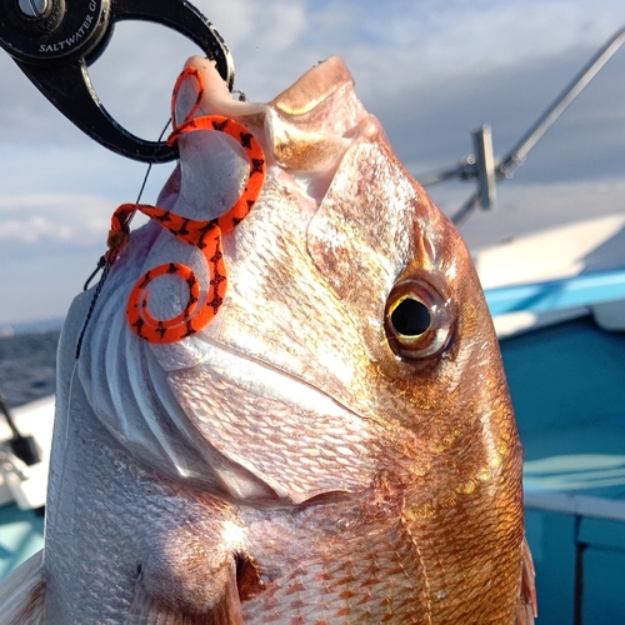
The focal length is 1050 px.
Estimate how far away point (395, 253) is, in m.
0.325
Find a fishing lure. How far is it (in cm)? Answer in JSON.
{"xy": [189, 235], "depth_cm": 31.3}
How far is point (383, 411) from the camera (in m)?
0.323
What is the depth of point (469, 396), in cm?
33.9
